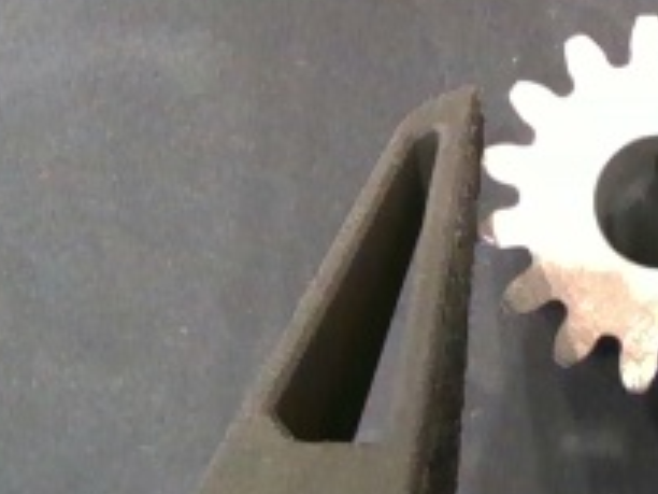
[INFO] measured depth of the surface at column 424, row 347: 8.5 centimetres
[INFO] the surface at column 520, row 224 camera distance: 10.9 centimetres
[INFO] the surface at column 117, row 259 depth: 15.3 centimetres
[INFO] distance to the surface at column 11, row 421 minus distance to the surface at column 391, row 282: 5.5 centimetres
[INFO] farther object (the surface at column 224, row 431 | the surface at column 395, row 243): the surface at column 224, row 431
[INFO] the surface at column 11, row 421 → the surface at column 424, row 347 length: 8.9 centimetres
